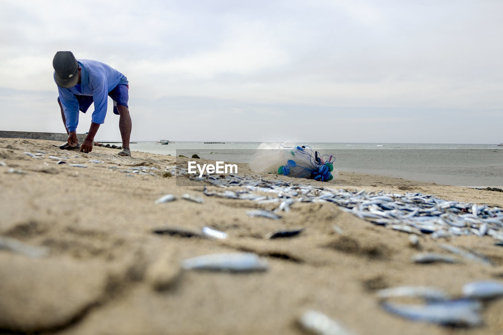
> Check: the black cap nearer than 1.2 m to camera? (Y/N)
N
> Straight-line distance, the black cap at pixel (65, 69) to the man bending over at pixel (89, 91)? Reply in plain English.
About 0.32 m.
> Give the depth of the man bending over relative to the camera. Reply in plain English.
The camera is 2.78 m from the man bending over.
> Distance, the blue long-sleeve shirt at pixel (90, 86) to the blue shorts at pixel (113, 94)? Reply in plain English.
That's roughly 0.34 m.
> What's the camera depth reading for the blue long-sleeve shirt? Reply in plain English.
Roughly 2.68 m from the viewpoint.
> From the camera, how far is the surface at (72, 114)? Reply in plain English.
Roughly 2.85 m.
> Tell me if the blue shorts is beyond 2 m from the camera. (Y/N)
Y
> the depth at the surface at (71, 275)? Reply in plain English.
Estimated at 0.93 m.
